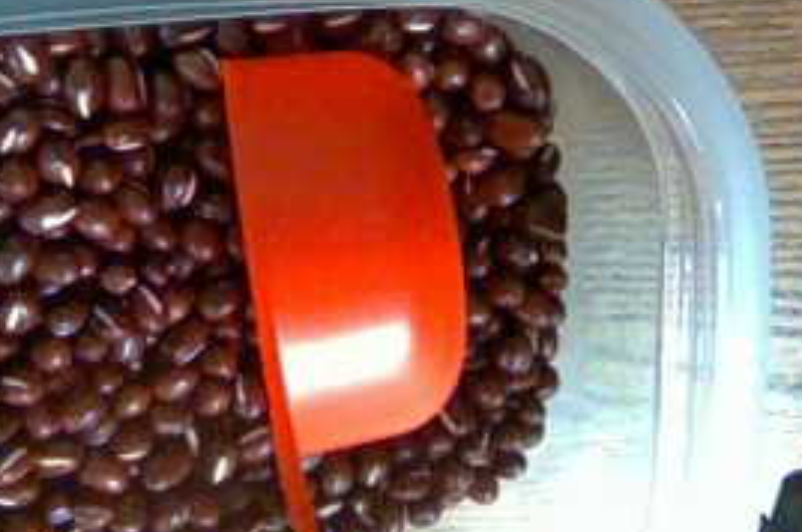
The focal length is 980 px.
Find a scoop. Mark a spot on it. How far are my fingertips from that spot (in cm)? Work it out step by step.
Where the fingertips would meet: pixel (303, 512), depth: about 9.5 cm
Scoop: pixel (351, 234), depth: about 12.7 cm
Ahead = object depth - fingertip depth = 12.7 - 9.5 = 3.2 cm
Right of the fingertips: about 0.6 cm
Down from the fingertips: about -2.5 cm
Straight-line distance = sqrt(ahead^2 + right^2 + down^2) = sqrt(3.2^2 + 0.6^2 + (-2.5)^2) = 4.1 cm
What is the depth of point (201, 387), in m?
0.148
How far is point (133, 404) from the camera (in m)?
0.146
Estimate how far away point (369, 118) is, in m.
0.133
